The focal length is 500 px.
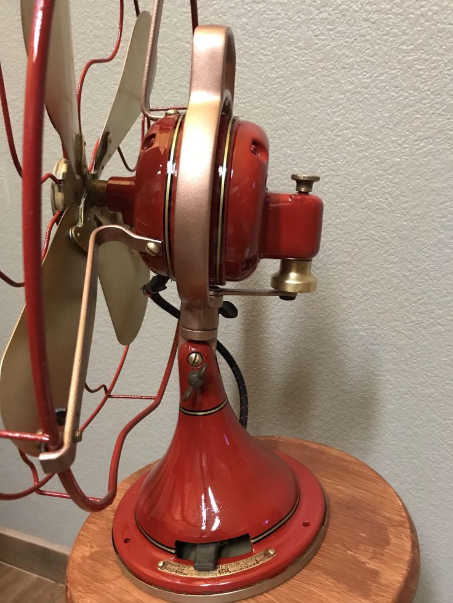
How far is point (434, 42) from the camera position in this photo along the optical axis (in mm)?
658

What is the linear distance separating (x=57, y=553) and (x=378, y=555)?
1119 mm

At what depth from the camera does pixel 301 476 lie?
64 centimetres

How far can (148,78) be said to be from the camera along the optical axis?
48 centimetres

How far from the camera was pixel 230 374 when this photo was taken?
0.94 m

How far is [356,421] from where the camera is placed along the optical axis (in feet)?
2.83

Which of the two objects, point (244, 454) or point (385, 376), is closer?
point (244, 454)

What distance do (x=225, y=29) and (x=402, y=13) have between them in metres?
0.36

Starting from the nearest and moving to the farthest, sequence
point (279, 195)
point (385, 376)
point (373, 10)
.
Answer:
point (279, 195)
point (373, 10)
point (385, 376)

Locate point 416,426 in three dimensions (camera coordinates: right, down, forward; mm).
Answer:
(312, 205, 825)

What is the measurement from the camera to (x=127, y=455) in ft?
3.71

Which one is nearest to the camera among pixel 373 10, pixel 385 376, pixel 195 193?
pixel 195 193

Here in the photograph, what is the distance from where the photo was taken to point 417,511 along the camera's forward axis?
872 mm

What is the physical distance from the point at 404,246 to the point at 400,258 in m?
0.02

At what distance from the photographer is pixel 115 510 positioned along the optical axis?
634 millimetres

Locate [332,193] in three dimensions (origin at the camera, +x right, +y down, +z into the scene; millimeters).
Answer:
(160, -162, 755)

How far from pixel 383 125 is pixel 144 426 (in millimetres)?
748

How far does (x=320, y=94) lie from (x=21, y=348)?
56 cm

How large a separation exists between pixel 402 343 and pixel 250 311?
0.25 metres

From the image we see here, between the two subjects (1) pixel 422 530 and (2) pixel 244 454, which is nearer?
(2) pixel 244 454

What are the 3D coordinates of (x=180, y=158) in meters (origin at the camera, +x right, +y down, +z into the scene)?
(-0.04, -0.12, 0.42)

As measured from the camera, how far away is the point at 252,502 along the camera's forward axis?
0.53 meters

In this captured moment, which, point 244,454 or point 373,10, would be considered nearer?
point 244,454
